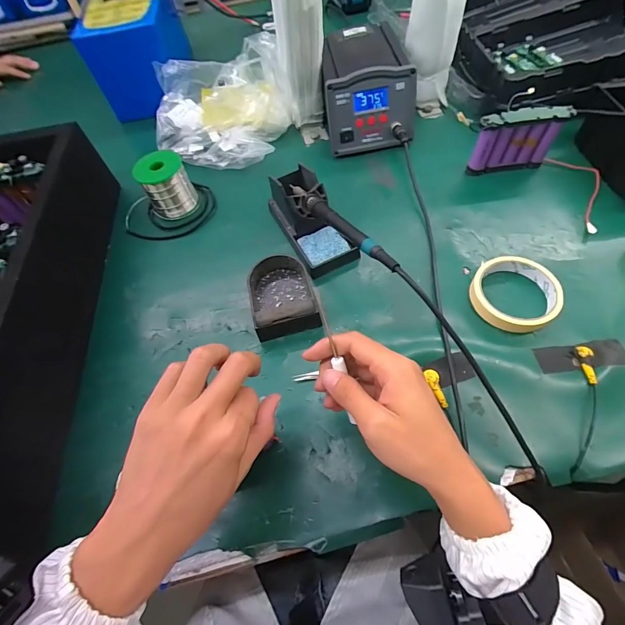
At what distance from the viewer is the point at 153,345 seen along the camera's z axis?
428mm

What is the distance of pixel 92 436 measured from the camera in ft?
1.26

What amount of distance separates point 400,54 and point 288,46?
16.3 centimetres

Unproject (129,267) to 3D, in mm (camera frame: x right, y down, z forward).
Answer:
(-256, -63, 488)

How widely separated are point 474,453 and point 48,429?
1.359 ft

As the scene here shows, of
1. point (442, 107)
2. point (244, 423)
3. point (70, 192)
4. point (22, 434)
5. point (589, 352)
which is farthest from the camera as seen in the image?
point (442, 107)

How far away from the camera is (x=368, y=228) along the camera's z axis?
47.5 cm

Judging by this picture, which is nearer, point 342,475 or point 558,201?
point 342,475

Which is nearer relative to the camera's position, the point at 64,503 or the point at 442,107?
the point at 64,503

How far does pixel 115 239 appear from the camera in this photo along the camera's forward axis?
51.1cm

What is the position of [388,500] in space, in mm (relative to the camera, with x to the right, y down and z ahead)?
(69, 171, 317)

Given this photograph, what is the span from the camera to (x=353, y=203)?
0.50m

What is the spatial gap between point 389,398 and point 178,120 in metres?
0.58

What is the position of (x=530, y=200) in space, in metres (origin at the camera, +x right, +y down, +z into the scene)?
(0.298, -0.152, 0.476)

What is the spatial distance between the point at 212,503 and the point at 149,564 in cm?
4.5

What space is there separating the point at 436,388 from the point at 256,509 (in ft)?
0.69

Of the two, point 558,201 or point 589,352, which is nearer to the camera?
point 589,352

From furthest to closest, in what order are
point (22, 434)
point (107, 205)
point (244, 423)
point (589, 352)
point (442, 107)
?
point (442, 107) → point (107, 205) → point (589, 352) → point (22, 434) → point (244, 423)

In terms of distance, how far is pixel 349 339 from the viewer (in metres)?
0.27

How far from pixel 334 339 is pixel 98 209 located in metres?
0.42

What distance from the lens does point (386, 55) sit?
505 millimetres

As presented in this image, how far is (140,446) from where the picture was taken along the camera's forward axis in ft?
0.70

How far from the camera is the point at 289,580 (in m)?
0.45
